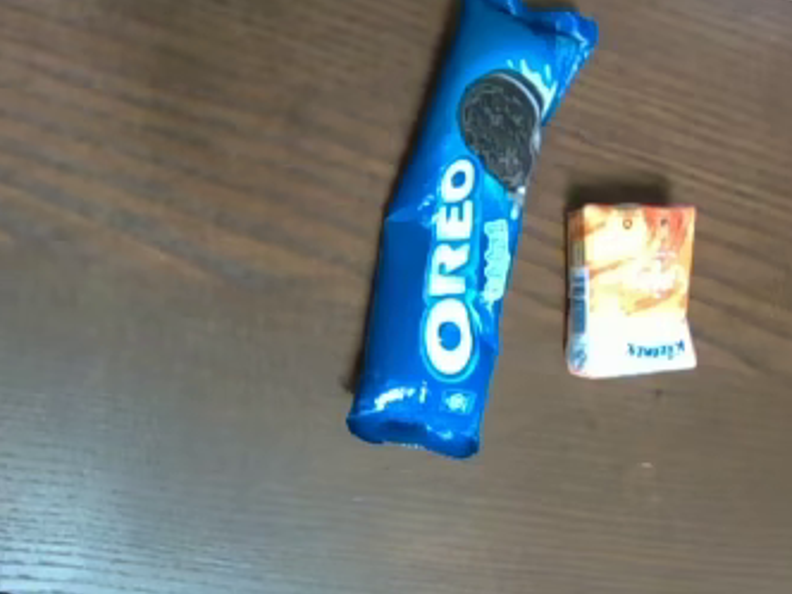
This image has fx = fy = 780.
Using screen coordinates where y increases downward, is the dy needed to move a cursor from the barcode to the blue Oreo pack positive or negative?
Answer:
negative
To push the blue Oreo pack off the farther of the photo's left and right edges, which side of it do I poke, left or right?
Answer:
right
